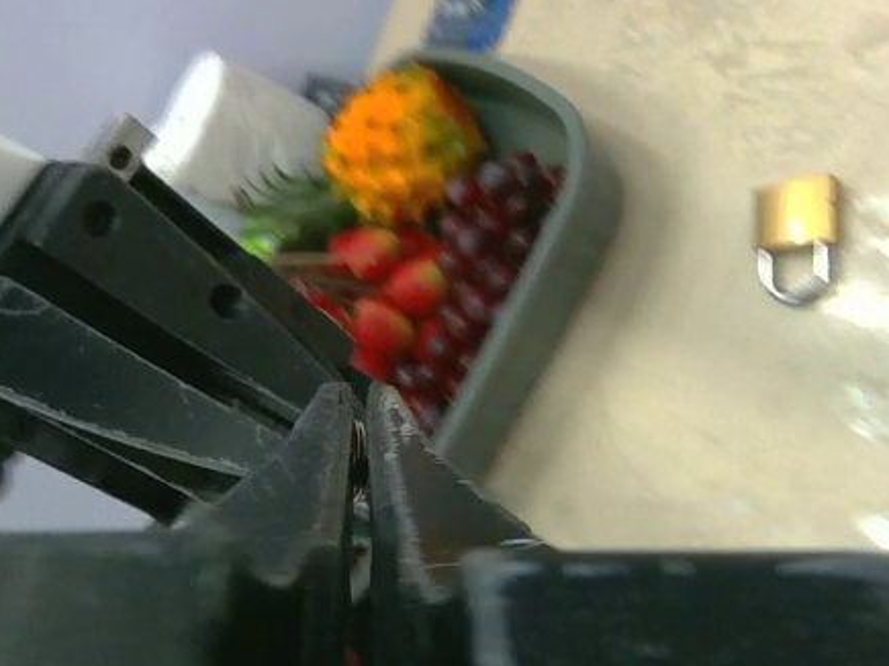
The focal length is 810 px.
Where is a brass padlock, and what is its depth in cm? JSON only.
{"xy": [796, 211], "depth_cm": 36.7}
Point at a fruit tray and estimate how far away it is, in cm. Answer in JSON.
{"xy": [487, 419], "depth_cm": 46.1}
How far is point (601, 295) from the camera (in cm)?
46.2
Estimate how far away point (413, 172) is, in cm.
52.4
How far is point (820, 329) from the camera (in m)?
0.357
